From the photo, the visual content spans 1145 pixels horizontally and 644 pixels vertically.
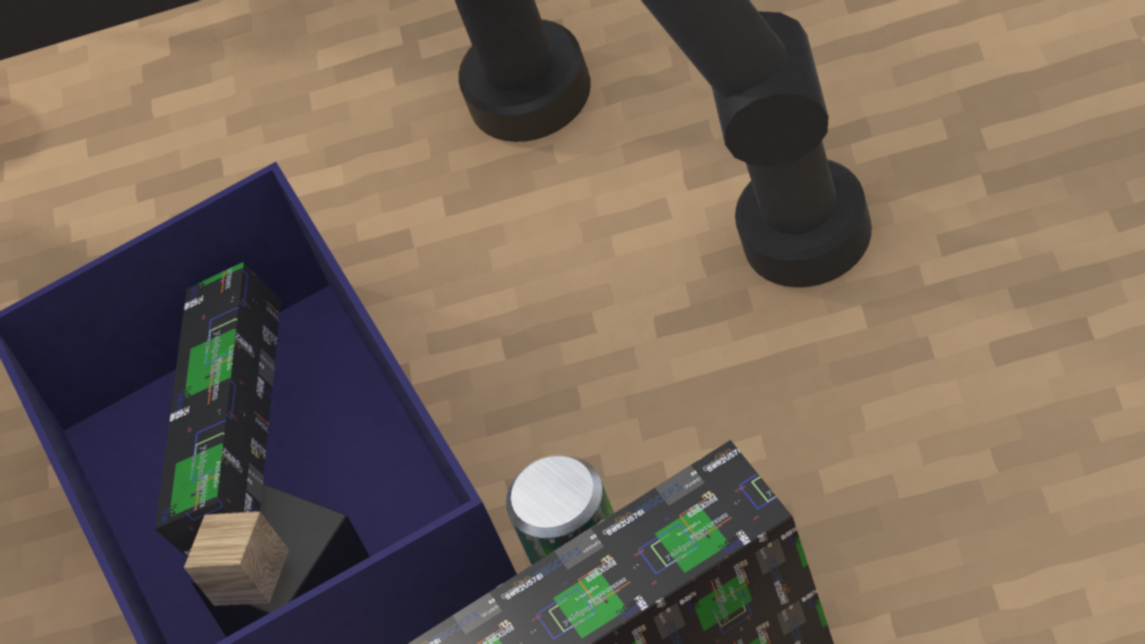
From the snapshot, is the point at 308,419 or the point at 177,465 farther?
the point at 308,419

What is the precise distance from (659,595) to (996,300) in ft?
1.167

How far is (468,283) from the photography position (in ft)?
6.042

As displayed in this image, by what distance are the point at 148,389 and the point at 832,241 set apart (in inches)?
17.45

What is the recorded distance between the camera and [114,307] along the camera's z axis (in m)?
1.791

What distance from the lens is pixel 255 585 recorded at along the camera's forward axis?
5.288 feet

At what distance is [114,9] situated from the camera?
7.677 feet

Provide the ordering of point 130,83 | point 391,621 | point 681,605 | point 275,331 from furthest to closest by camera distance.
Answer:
point 130,83, point 275,331, point 391,621, point 681,605

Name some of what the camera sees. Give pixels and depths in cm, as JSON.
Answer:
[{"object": "box", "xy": [219, 404], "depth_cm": 168.5}]

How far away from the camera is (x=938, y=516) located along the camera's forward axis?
1.658m

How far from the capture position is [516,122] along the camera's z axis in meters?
1.881

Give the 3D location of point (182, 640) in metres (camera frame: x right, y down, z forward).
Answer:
(-0.230, 0.188, 1.727)

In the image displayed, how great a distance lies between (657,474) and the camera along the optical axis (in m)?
1.721

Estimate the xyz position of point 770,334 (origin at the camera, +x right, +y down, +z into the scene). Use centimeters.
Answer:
(11.9, 0.7, 176.2)

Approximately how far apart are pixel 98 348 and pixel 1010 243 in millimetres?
561

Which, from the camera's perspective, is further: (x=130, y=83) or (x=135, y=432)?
(x=130, y=83)

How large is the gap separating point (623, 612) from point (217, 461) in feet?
0.941

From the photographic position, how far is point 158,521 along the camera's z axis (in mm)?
1649
